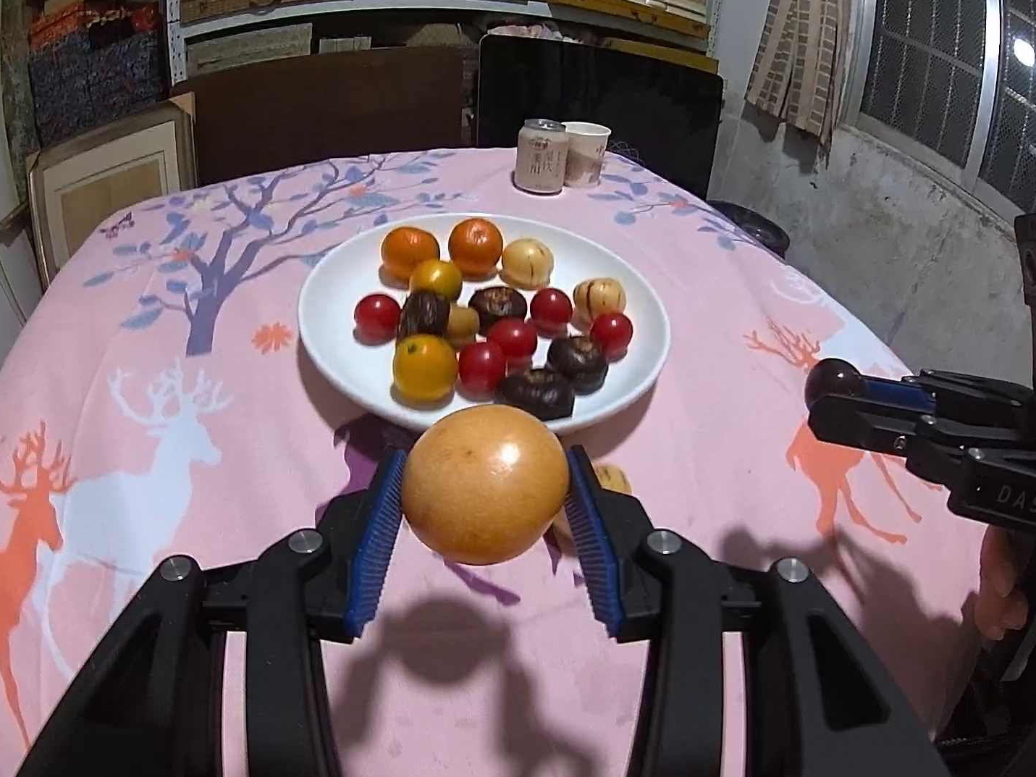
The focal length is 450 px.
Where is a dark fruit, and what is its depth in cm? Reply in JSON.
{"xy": [580, 359], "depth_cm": 26.5}
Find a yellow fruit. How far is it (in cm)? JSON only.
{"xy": [423, 359], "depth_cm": 23.9}
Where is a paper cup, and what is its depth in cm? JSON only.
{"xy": [588, 137], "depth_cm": 52.5}
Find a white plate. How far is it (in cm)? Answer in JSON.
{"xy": [358, 369], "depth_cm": 27.1}
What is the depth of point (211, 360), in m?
0.28
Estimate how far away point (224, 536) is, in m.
0.18
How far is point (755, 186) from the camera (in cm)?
143.1
